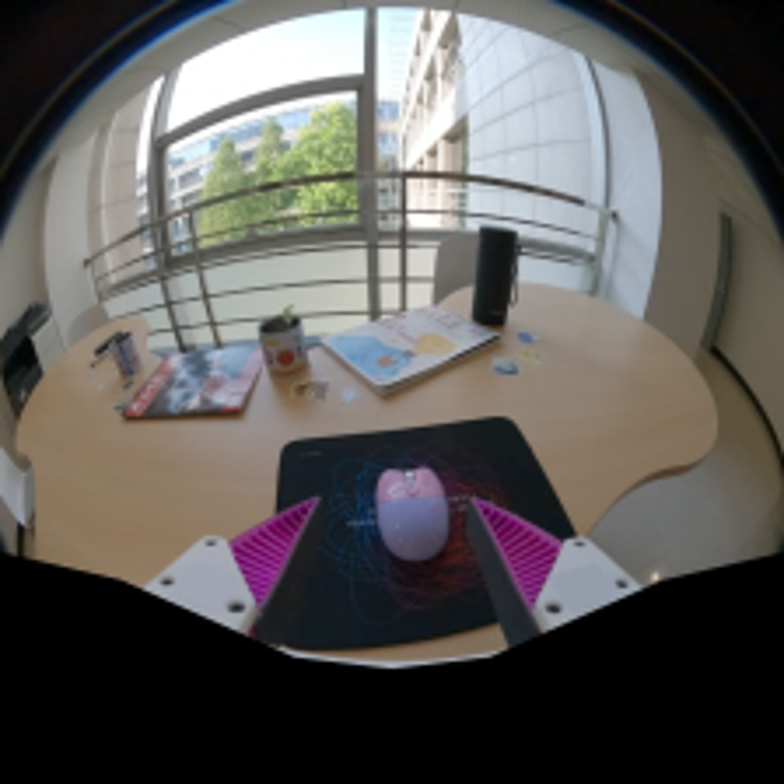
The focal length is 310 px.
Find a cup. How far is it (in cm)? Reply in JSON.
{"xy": [285, 348], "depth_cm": 44.2}
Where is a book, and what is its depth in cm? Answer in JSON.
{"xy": [190, 383], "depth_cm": 46.3}
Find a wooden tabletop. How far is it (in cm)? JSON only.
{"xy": [596, 404], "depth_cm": 41.8}
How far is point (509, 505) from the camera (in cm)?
28.7
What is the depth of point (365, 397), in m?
0.438
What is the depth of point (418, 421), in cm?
39.7
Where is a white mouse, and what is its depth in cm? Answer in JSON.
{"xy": [414, 512], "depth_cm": 24.7}
